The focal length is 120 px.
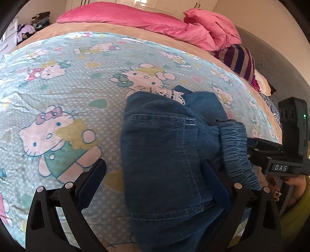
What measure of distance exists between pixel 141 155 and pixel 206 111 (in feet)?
0.41

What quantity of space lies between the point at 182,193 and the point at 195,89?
0.23 m

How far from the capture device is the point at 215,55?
711 mm

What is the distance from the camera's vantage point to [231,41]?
26.86 inches

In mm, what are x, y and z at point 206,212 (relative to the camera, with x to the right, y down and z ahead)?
(46, 76, 78)

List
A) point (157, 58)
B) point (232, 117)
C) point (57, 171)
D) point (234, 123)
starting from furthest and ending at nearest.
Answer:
point (157, 58) > point (232, 117) > point (234, 123) > point (57, 171)

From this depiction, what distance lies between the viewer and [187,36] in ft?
1.88

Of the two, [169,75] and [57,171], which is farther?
[169,75]

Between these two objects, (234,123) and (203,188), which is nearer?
(203,188)

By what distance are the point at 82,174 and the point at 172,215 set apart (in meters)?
0.08

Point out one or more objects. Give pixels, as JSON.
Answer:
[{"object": "pink quilted duvet", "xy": [135, 17]}]

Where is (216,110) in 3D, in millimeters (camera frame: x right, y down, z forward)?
(108, -30, 182)

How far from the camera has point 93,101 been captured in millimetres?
149

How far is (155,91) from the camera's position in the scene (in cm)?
14.3

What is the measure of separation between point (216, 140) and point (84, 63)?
0.28 m

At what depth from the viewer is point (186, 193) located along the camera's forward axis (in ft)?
0.28

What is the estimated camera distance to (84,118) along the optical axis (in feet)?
0.43

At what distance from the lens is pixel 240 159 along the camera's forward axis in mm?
102
